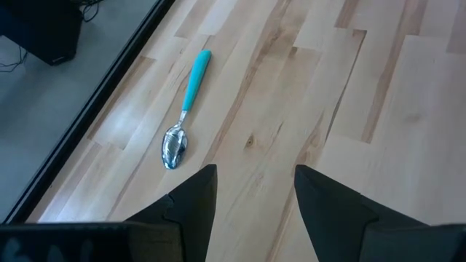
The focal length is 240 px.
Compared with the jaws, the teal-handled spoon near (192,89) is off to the left.
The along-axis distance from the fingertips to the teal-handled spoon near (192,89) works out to 25.2 cm.
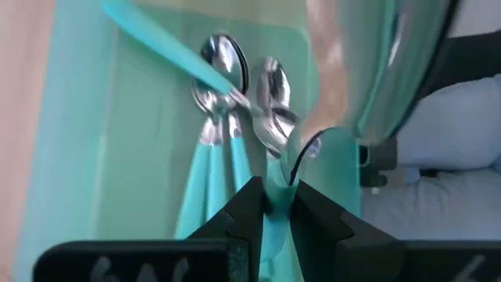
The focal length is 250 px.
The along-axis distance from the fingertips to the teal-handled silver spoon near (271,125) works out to 9.1 cm.
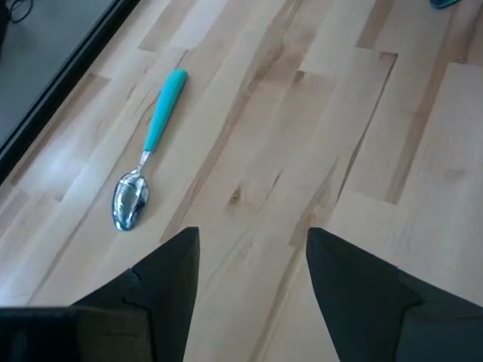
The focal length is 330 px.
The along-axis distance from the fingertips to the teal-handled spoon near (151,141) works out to 24.1 cm.
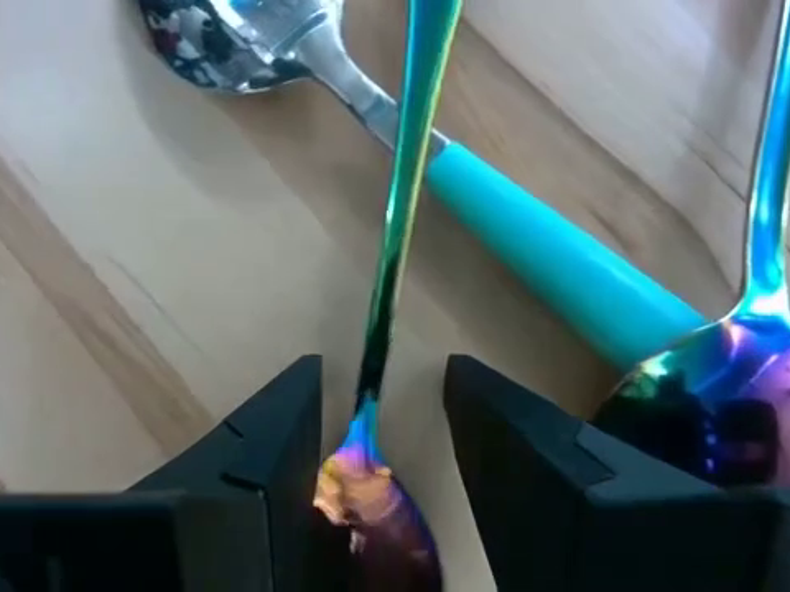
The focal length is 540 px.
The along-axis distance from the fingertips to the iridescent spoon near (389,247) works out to 0.5 cm.
